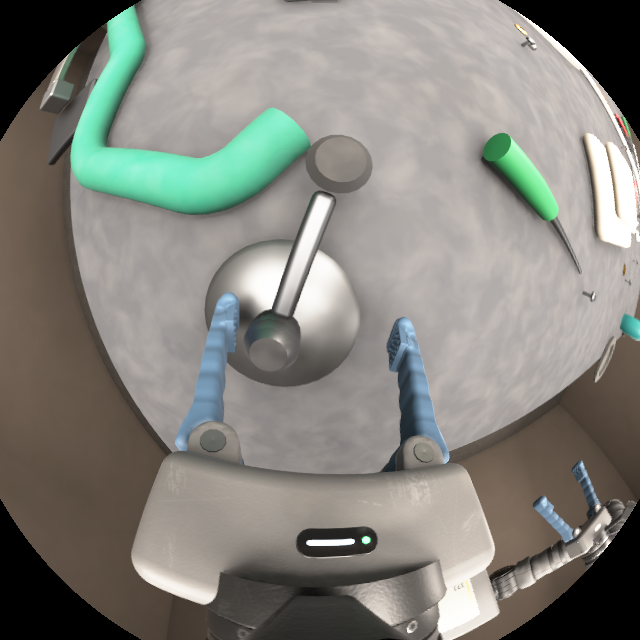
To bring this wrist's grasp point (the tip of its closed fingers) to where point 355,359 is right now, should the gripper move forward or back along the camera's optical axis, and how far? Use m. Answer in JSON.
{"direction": "forward", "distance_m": 0.065}

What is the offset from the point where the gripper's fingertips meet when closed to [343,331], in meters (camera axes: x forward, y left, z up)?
(0.028, -0.024, -0.010)

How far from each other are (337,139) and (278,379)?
21.7 cm

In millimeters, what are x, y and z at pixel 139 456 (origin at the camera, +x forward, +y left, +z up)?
(1237, 1624, -1228)

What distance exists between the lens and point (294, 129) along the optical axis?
12.5cm

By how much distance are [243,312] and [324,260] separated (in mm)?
83

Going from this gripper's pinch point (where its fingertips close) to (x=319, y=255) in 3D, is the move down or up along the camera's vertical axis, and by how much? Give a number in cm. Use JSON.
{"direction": "up", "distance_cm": 5.6}

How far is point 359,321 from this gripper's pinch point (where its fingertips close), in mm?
53

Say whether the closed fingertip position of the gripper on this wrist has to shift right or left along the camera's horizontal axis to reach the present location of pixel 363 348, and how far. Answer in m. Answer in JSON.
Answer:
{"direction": "right", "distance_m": 0.050}

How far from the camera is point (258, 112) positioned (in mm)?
139

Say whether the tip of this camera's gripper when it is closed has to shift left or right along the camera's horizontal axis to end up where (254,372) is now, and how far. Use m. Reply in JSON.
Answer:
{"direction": "left", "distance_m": 0.065}

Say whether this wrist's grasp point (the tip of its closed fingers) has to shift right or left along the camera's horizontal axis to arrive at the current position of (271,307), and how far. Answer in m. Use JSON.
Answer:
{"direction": "left", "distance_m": 0.038}

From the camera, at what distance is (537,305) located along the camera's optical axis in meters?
0.226

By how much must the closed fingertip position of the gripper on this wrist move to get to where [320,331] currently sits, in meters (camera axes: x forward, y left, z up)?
(0.020, -0.003, -0.009)

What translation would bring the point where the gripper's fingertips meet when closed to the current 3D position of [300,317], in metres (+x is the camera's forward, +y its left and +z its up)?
(0.009, 0.014, 0.003)

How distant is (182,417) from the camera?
275 millimetres

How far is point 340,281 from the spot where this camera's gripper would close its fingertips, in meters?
0.042

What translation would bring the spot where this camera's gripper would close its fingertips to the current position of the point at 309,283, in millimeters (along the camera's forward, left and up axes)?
(6, 6, 32)

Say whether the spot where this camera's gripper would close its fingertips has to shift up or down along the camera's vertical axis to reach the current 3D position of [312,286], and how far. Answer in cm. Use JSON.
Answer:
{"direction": "up", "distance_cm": 2.9}

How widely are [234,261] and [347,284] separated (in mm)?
102
